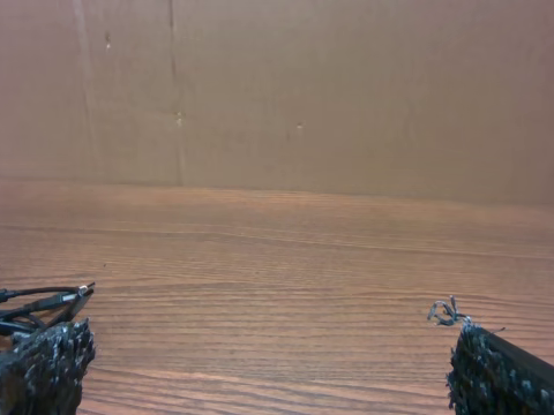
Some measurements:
**Order the spot at 371,295 and the cardboard wall at 278,92 by distance to the camera: which is closest?**
The spot at 371,295.

**the depth at the spot at 245,247?**
Approximately 47.6 cm.

**How far does the spot at 399,140 lie from the point of view of this shot?**
Approximately 59.8 cm.

**Depth estimate for the spot at 416,233, please.**
Approximately 52.5 cm.

**Compute the depth of the spot at 553,203 in camera coordinates.**
Approximately 63.6 cm.

**At what distance from the camera does the spot at 117,57 appear?**
Approximately 56.0 cm.

**Does the spot at 181,220 sit beyond the 100 cm mark from the camera?**
No.

